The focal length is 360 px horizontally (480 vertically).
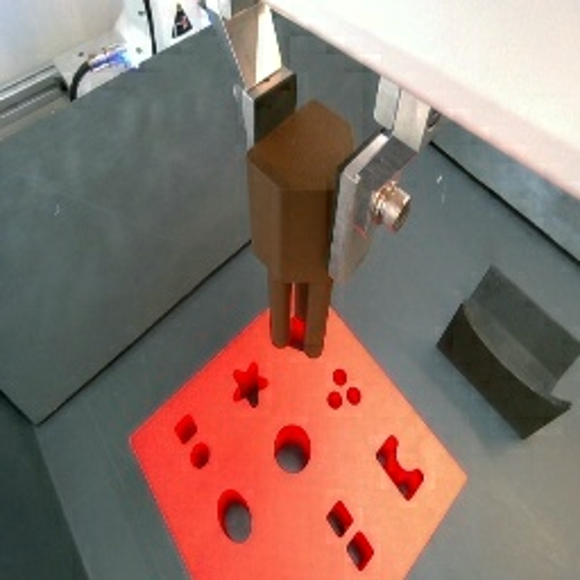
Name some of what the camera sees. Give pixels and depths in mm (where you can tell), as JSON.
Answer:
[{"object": "red block", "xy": [295, 465]}, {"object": "brown stick", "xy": [297, 209], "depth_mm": 132}]

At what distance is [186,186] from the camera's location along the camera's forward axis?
44.8 cm

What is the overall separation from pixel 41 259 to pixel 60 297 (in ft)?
0.117

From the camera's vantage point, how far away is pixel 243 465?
332mm

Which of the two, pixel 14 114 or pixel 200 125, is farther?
pixel 14 114

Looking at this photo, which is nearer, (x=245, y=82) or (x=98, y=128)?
(x=245, y=82)

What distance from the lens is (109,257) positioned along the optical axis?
41.2 cm

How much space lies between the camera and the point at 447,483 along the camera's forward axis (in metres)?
0.327

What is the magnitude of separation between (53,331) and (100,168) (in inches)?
5.77

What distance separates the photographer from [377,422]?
351mm

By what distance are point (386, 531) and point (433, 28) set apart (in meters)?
0.317

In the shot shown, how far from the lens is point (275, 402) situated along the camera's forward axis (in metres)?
0.358

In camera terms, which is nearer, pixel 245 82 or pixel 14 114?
pixel 245 82

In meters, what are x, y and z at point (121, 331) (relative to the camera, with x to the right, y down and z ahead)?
(-0.195, 0.036, 0.425)

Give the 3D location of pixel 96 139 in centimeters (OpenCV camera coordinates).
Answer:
(-21.0, -12.9, 39.5)

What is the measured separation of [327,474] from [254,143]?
10.34 inches

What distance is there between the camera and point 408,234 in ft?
1.697

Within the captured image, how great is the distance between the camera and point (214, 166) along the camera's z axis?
1.521 feet
